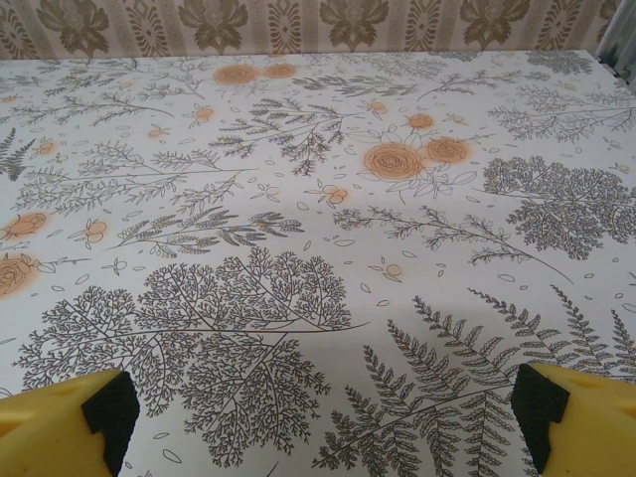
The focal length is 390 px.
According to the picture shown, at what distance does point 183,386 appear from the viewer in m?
0.168

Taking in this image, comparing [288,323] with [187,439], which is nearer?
[187,439]

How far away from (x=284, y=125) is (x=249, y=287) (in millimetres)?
148

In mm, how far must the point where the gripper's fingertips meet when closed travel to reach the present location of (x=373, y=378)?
83

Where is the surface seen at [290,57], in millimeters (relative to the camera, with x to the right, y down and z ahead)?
(-29, -175, 372)

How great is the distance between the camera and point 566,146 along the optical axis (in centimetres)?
27.6

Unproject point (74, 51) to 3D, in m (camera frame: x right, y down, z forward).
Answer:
(-0.260, -0.197, 0.403)

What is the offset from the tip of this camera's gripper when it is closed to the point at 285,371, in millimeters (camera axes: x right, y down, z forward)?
(-17, 23, 79)

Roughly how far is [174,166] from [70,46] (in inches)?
10.05

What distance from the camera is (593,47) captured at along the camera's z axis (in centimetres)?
40.0

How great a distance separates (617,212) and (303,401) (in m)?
0.218

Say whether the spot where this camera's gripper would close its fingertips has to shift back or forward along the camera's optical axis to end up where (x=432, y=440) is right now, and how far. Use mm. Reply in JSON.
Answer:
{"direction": "forward", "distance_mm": 59}

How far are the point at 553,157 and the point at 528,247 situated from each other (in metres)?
0.093

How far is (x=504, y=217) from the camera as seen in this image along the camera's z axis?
9.14 inches

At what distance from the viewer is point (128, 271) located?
0.684 feet

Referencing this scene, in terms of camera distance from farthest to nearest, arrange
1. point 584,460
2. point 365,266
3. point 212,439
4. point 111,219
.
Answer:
1. point 111,219
2. point 365,266
3. point 212,439
4. point 584,460

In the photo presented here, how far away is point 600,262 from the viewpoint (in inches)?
8.21

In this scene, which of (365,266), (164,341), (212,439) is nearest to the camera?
(212,439)

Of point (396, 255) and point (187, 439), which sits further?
point (396, 255)

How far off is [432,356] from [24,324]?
19.7 centimetres

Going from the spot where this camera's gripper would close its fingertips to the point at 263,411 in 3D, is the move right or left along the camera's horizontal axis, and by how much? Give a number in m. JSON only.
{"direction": "left", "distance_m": 0.025}

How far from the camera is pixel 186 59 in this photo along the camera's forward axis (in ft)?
1.226

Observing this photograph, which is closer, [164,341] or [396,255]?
[164,341]

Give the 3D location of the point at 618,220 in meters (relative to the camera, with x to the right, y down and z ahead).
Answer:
(0.178, -0.011, 0.229)

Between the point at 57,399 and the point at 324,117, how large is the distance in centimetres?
26.7

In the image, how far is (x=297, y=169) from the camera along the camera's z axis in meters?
0.264

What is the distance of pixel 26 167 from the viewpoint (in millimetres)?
269
